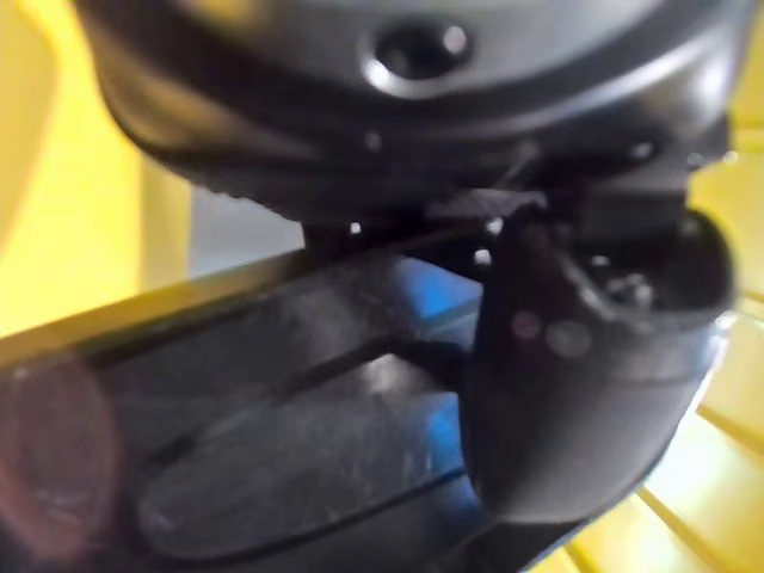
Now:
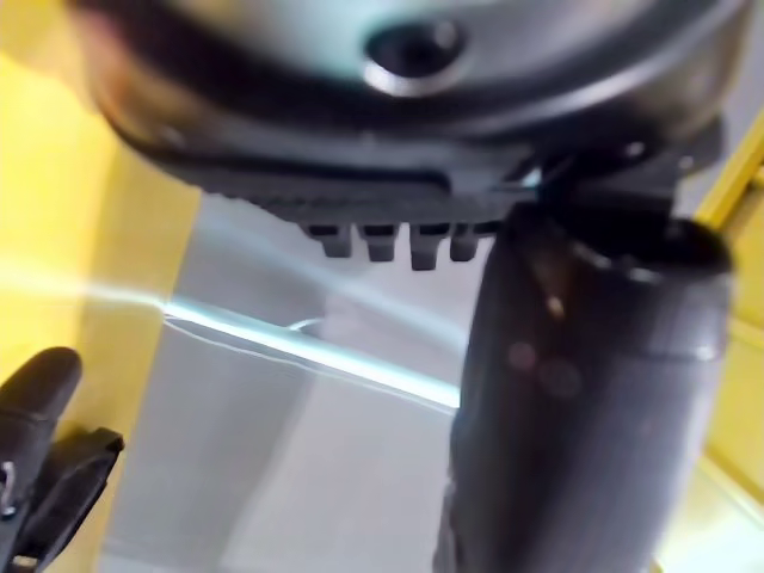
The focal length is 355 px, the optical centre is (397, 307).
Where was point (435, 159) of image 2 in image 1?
moved
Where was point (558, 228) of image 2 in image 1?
on the gripper
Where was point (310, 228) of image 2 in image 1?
on the gripper
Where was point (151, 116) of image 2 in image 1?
on the gripper
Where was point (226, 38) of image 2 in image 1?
on the gripper
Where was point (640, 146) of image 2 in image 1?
on the gripper
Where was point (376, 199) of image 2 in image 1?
on the gripper
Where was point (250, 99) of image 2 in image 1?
on the gripper
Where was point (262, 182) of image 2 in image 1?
on the gripper
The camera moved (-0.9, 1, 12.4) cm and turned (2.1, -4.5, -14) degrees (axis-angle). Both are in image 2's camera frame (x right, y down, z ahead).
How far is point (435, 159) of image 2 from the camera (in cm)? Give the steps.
In image 1: it moved, so can't triangulate
Estimated depth ≈ 5.6 cm
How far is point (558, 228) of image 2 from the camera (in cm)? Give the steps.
In image 1: it moves with the camera, so can't triangulate
Estimated depth ≈ 5.2 cm
